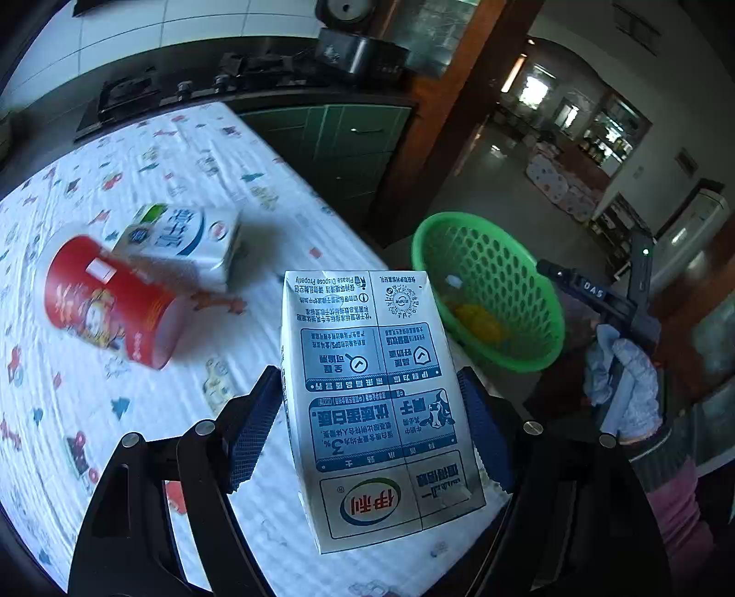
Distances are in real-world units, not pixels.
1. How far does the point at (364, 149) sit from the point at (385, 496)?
105.8 centimeters
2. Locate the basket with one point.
(486, 256)
